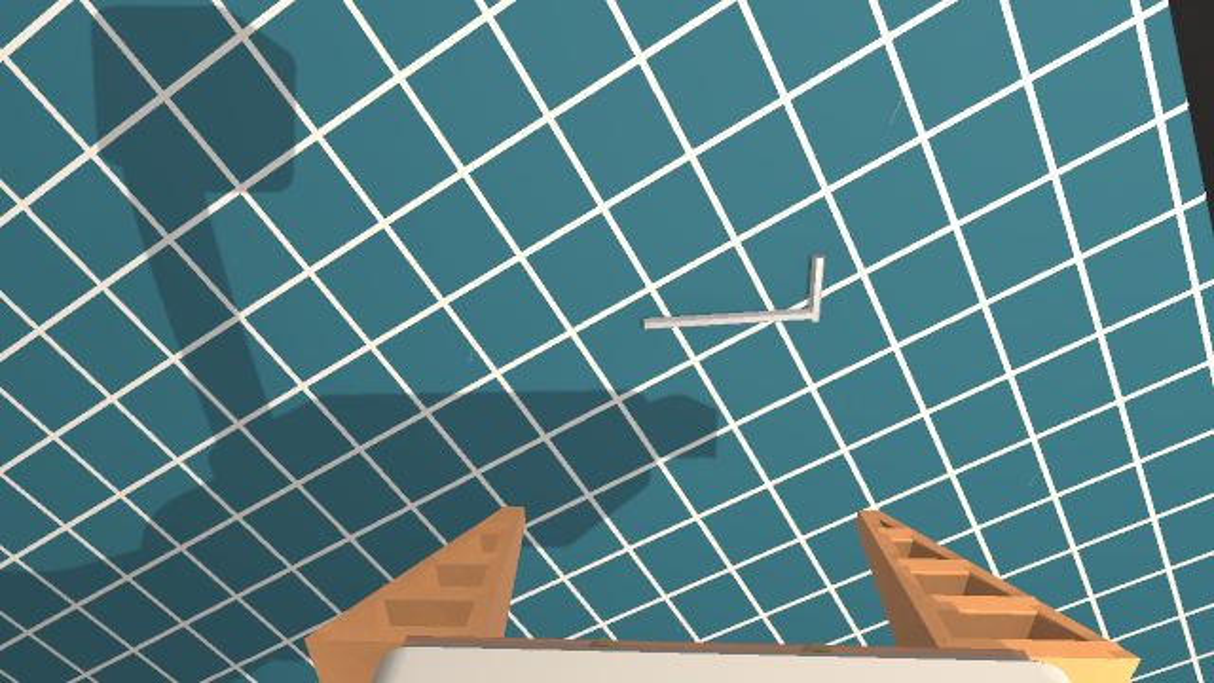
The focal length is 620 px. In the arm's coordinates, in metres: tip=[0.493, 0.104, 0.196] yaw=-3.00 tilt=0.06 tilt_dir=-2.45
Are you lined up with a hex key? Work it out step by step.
Hex key: at (754, 315)
Spot straight below the gripper: (656, 341)
Gap right in the picture ~ 0.036 m
Gap up in the picture ~ 0.012 m
Picture right, in the arm's axes = (cos(yaw), sin(yaw)) = (cos(-3.00), sin(-3.00)) = (-0.990, -0.141)
Picture up, in the arm's axes = (-sin(yaw), cos(yaw)) = (0.141, -0.990)
Move = gap right * picture right + gap up * picture up = 0.036 * (-0.990, -0.141) + 0.012 * (0.141, -0.990) = (-0.034, -0.017) m
Target = tip + move = (0.493, 0.104) + (-0.034, -0.017) = (0.459, 0.087) m
Length of the move = sqrt((-0.034)**2 + (-0.017)**2) = 0.038 m
Lined up (within 0.02 m)? 0.038 >= 0.02, so no
